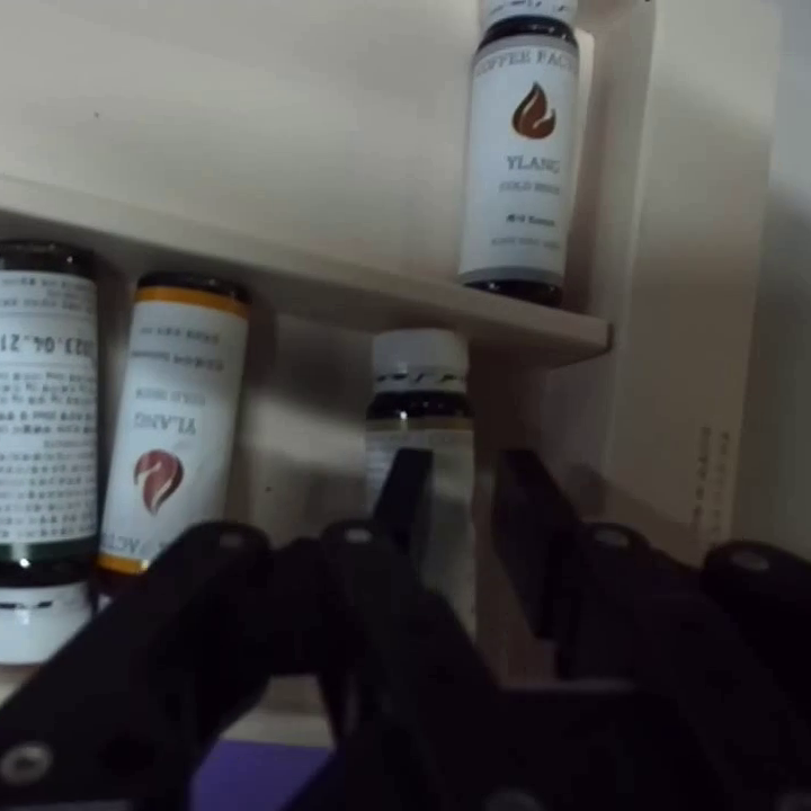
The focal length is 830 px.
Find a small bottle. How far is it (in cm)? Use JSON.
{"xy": [192, 308], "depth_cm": 16.1}
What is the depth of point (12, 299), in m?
0.152
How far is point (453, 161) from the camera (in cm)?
20.3
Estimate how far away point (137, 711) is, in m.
0.089
